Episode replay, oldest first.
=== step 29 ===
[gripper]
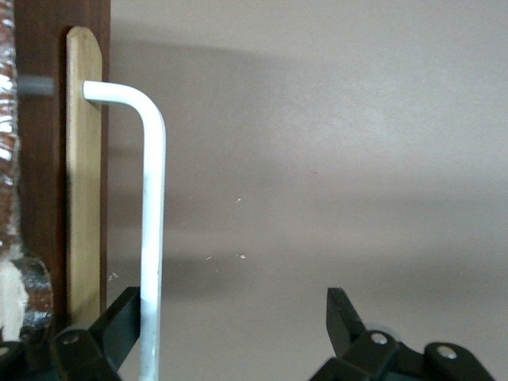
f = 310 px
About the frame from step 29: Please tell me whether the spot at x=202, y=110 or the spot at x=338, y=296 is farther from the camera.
It's the spot at x=202, y=110.
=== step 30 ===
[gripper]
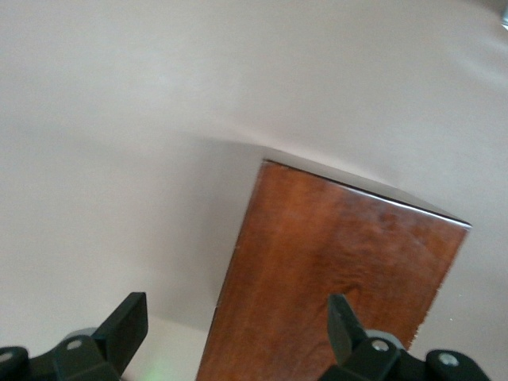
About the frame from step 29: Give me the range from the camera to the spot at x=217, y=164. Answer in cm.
Its depth is about 28 cm.
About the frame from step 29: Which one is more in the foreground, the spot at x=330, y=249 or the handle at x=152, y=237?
Closer: the handle at x=152, y=237
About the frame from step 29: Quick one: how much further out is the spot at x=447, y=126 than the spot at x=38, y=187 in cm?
I'd say 19 cm.
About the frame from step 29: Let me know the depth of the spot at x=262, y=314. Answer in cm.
Roughly 30 cm.
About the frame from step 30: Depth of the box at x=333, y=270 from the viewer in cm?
Depth: 38 cm.
